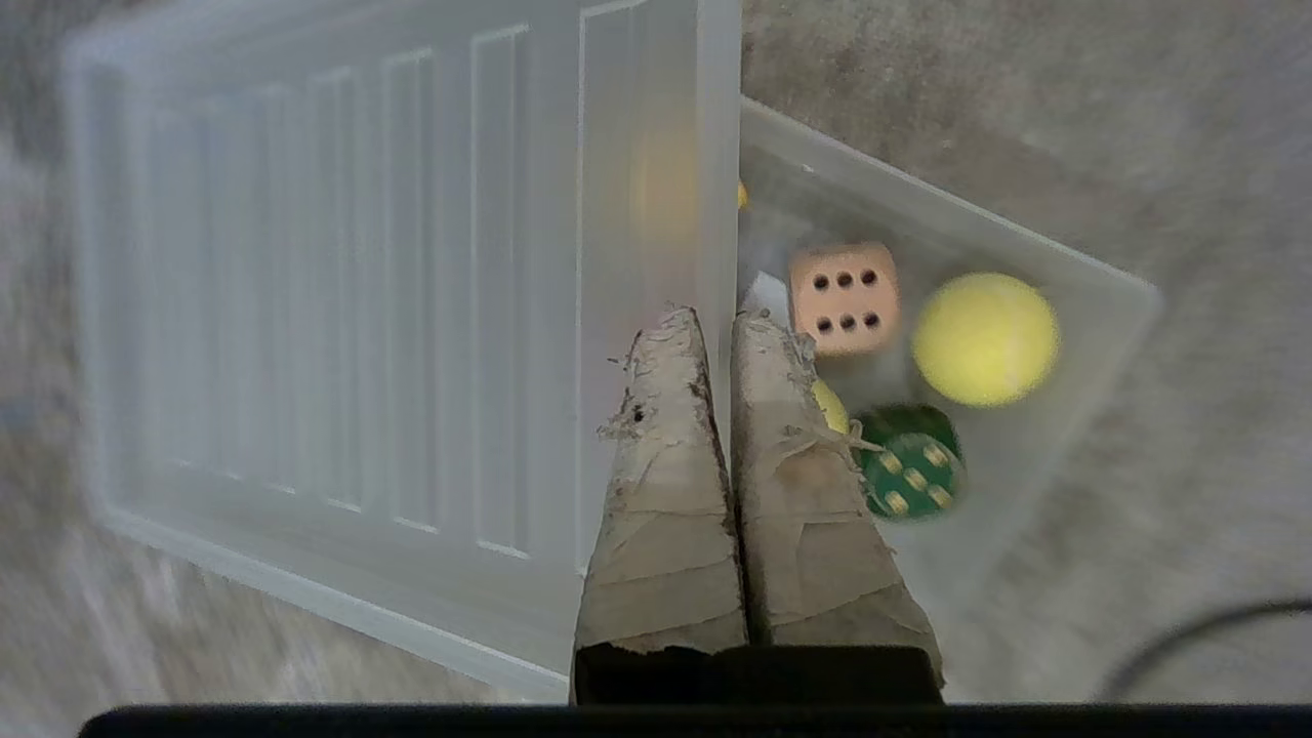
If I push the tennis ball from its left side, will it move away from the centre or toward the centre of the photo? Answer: Away from the centre.
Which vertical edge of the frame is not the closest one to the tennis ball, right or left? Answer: Left.
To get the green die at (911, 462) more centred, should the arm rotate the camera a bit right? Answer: Yes.
